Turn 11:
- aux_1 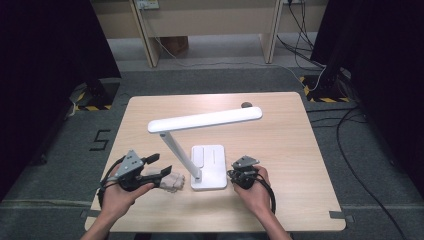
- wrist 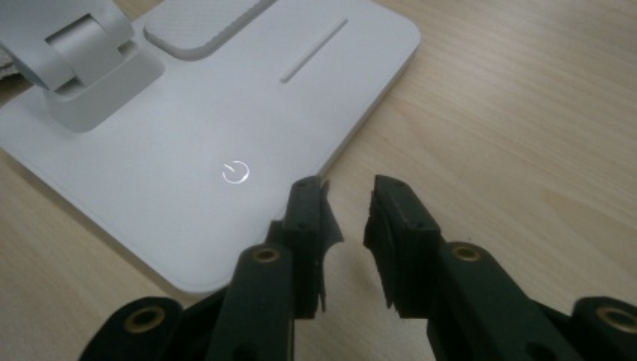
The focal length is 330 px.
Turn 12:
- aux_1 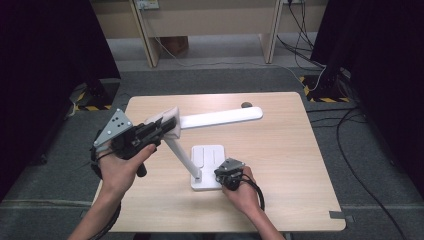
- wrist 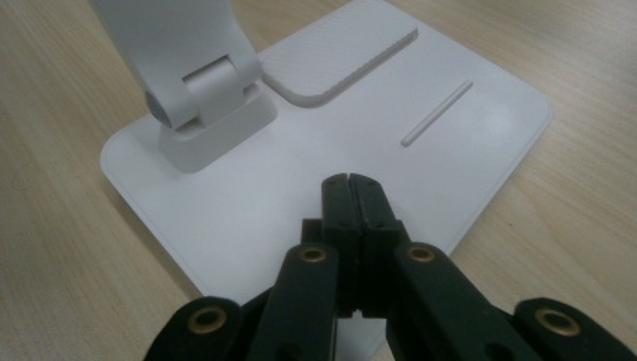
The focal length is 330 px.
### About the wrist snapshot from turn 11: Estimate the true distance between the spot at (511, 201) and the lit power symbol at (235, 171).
Approx. 11.7 centimeters

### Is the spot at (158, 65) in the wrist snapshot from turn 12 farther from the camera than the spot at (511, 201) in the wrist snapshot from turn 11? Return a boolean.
False

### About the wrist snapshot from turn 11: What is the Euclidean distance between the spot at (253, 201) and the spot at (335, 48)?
Approx. 8.9 centimeters

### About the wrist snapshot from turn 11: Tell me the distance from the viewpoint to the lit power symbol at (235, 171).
Approx. 12.6 centimeters

